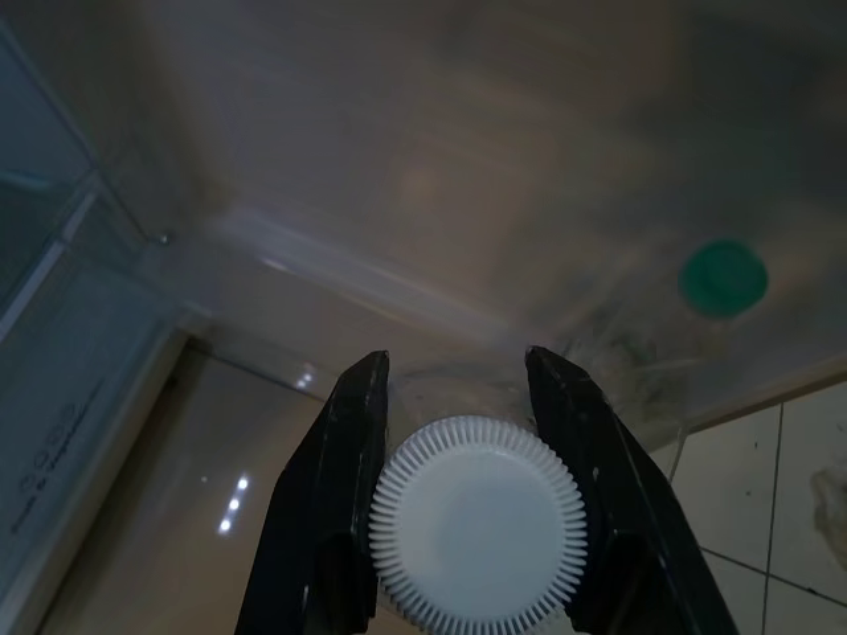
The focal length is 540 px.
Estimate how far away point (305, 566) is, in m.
0.065
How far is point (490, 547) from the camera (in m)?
0.069
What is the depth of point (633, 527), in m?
0.068
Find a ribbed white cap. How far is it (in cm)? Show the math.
Pixel: (477, 523)
Edges: (371, 525), (586, 525)
Size in the image = 586 - 371 = 215 px
Real size ≈ 2.8 cm
Depth = focal length * real size / size in the image = 540 * 2.8 / 215 = 7.0 cm
